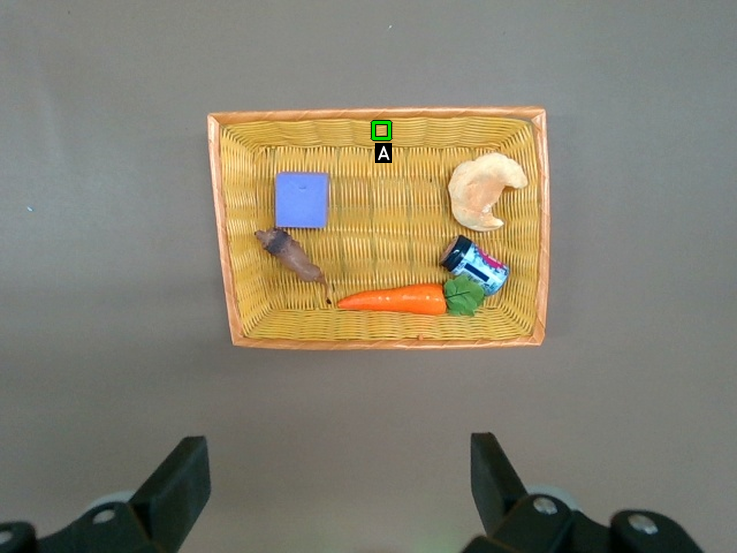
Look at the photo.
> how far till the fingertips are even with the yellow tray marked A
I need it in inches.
15.5 inches forward.
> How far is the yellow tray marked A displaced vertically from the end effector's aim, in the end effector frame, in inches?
I'd say 7.6 inches up.
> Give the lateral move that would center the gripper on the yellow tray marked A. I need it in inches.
Around 1.1 inches to the right.
